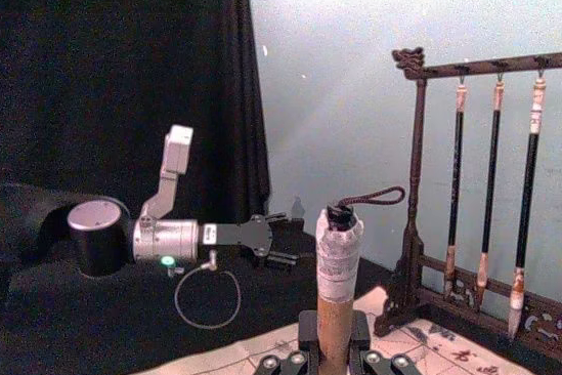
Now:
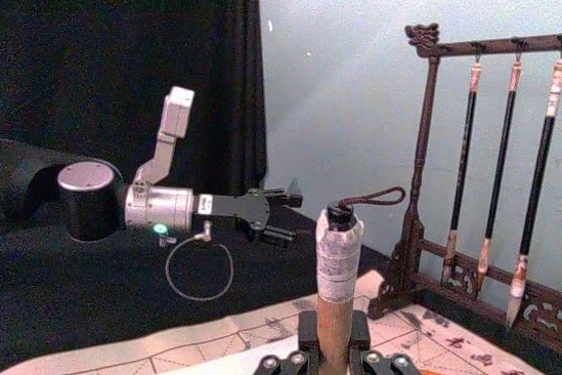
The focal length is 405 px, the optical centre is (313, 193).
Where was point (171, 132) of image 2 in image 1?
[173, 169]
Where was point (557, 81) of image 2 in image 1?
[538, 99]
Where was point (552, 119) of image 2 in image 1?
[536, 136]
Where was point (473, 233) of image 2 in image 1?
[470, 248]
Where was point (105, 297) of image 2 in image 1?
[119, 329]
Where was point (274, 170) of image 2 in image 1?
[278, 191]
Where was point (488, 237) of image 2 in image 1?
[485, 251]
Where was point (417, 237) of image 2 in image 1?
[417, 253]
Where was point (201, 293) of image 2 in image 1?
[210, 321]
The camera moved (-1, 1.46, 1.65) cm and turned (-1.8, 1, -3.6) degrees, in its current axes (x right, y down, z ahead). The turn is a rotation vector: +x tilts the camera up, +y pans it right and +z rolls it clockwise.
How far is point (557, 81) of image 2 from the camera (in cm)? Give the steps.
Match in image 1: (538, 99)
Lens distortion: small
Without the rotation = (538, 99) rotated by (1.8, -1, 3.6) degrees = (536, 101)
Disparity in x = 536 - 557 = -21 px
Pixels from centre = 536 - 313 = 223 px
Depth = (focal length * move right - pixels from centre * move ahead) / disparity = (405 * (-1) - 223 * 1.65) / (-21) = (-405 - 367.95) / (-21) = -772.95 / (-21) = 36.8 cm
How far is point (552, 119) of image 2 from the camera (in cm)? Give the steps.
Match in image 1: (536, 136)
Lens distortion: small
Without the rotation = (536, 136) rotated by (1.8, -1, 3.6) degrees = (531, 137)
Disparity in x = 531 - 552 = -21 px
Pixels from centre = 531 - 313 = 218 px
Depth = (focal length * move right - pixels from centre * move ahead) / disparity = (405 * (-1) - 218 * 1.65) / (-21) = (-405 - 359.7) / (-21) = -764.7 / (-21) = 36.4 cm
